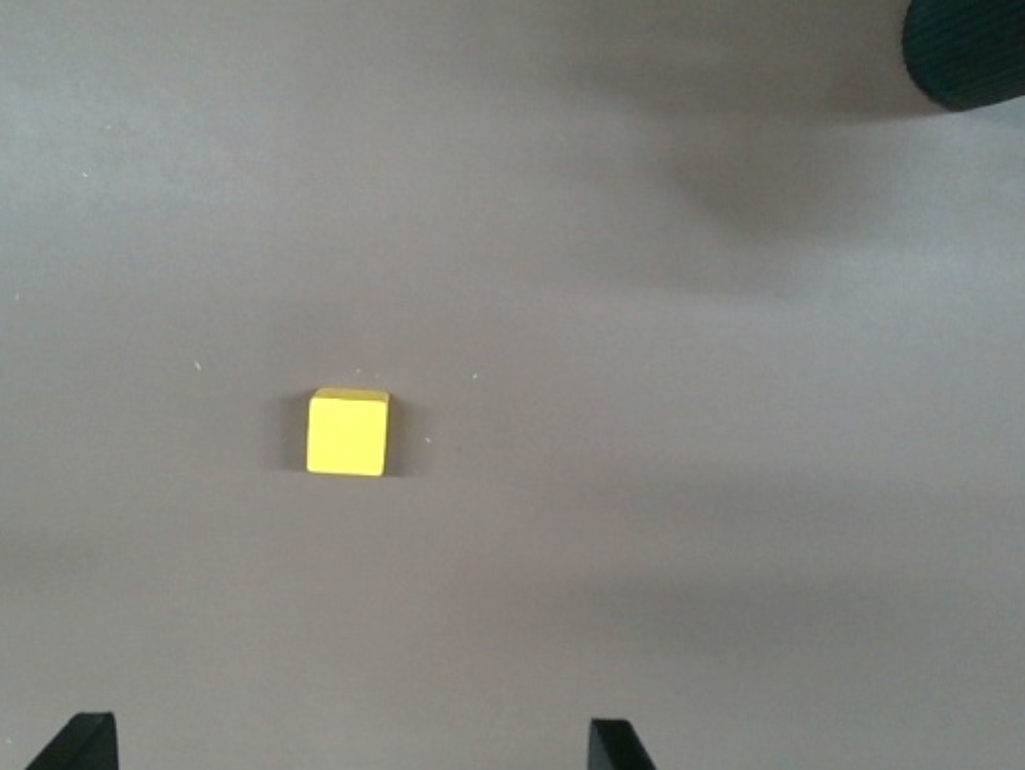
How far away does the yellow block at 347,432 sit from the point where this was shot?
around 51.8 centimetres
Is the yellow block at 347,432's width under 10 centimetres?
yes
